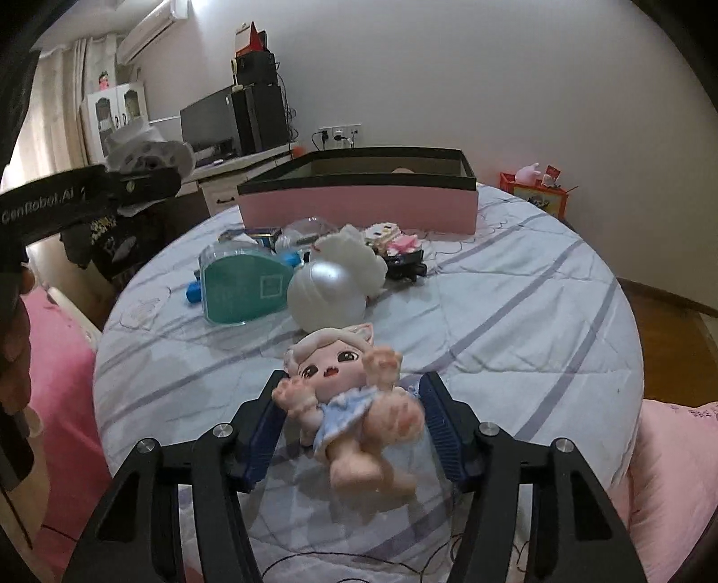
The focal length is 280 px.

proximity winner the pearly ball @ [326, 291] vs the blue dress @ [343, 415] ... The blue dress
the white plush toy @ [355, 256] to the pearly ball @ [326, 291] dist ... 3 cm
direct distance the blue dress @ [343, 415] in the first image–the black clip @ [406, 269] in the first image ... 13 cm
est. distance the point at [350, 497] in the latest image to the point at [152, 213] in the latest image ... 229 cm
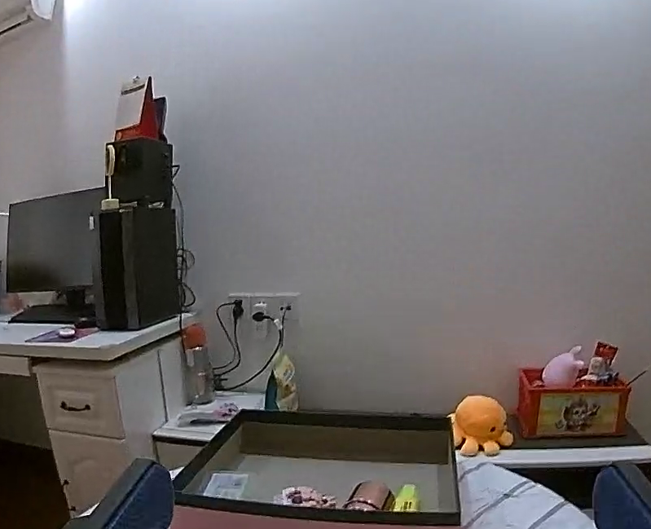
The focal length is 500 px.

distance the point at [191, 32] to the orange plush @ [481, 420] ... 163 cm
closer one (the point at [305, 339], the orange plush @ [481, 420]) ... The orange plush @ [481, 420]
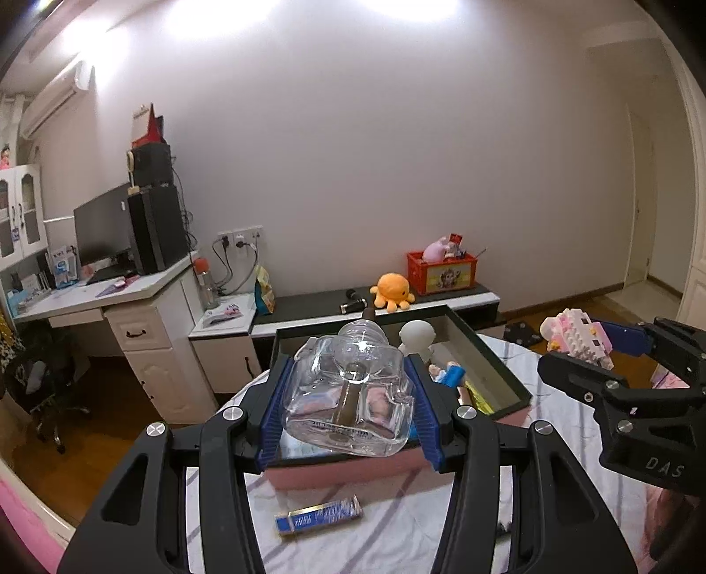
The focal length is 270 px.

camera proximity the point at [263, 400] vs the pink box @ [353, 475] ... The point at [263, 400]
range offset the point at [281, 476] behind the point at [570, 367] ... 11 cm
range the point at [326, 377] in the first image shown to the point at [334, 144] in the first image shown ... 151 cm
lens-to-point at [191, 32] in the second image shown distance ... 167 cm
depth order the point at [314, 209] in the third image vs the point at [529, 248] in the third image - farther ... The point at [529, 248] in the third image
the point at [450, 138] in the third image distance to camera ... 121 cm
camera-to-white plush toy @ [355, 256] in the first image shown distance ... 16 cm
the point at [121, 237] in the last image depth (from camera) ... 101 cm
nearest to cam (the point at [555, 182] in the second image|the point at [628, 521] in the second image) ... The point at [628, 521] in the second image
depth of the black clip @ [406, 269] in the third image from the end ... 19 cm
